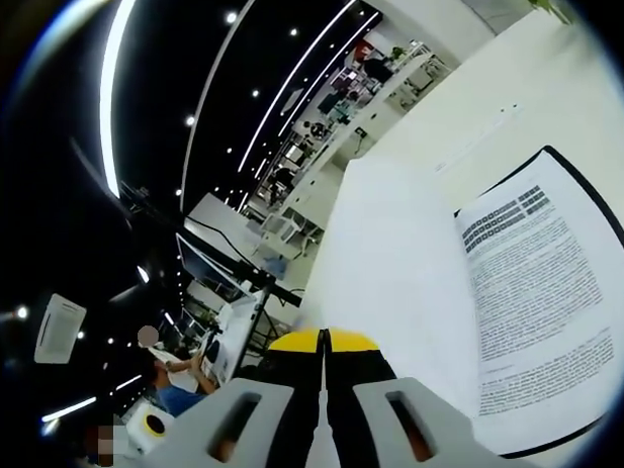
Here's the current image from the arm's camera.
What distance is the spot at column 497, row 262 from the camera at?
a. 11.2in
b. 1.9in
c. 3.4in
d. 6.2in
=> d. 6.2in
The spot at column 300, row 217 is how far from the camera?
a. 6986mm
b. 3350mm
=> b. 3350mm
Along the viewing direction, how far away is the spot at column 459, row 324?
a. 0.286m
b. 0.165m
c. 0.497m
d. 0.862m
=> b. 0.165m
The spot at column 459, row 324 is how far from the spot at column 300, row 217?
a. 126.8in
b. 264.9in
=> a. 126.8in
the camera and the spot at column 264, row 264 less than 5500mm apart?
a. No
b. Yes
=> b. Yes
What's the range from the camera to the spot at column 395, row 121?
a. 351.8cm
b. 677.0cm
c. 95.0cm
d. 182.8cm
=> d. 182.8cm
